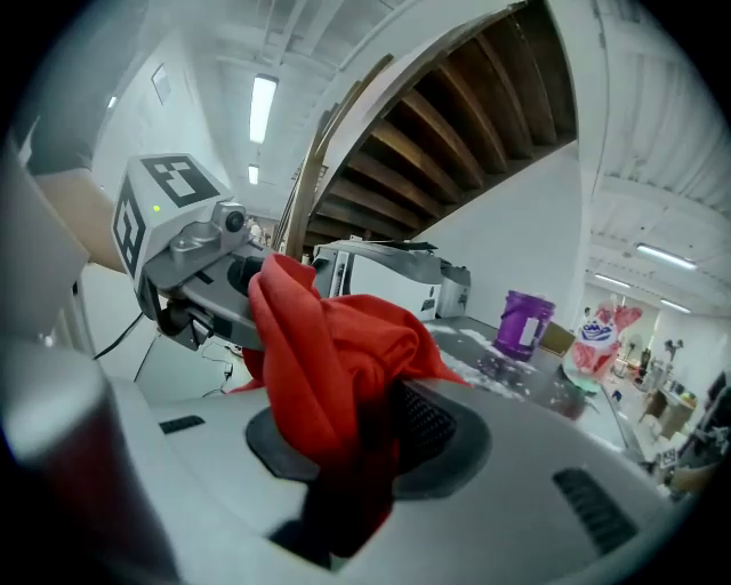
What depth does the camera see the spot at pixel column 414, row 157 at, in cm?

Depth: 104.8 cm.

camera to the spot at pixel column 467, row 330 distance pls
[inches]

Roughly 20.6 in.

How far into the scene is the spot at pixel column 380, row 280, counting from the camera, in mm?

It's roughly 655 mm from the lens.

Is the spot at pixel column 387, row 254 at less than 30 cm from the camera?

No.

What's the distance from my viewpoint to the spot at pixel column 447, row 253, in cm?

The spot at pixel column 447, row 253 sits about 168.0 cm away.

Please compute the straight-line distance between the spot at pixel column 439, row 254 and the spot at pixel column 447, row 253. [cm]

roughly 9.2 cm

